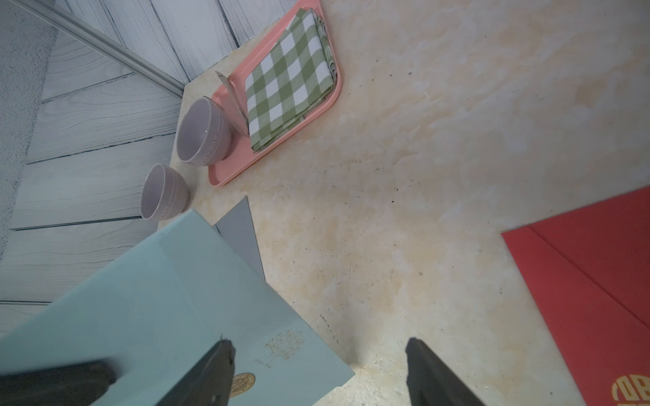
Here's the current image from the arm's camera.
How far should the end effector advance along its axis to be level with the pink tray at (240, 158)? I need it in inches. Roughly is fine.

About 14 inches

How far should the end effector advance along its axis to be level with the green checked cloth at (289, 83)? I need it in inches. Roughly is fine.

About 13 inches

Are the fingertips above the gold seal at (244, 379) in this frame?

Yes

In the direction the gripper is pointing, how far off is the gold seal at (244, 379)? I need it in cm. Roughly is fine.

About 2 centimetres

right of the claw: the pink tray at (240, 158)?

No

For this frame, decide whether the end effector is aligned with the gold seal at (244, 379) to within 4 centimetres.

No

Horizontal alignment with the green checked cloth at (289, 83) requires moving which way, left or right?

Left

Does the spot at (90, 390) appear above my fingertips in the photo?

No

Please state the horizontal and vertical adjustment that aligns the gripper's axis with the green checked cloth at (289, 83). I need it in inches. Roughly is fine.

Left 2 inches; up 4 inches

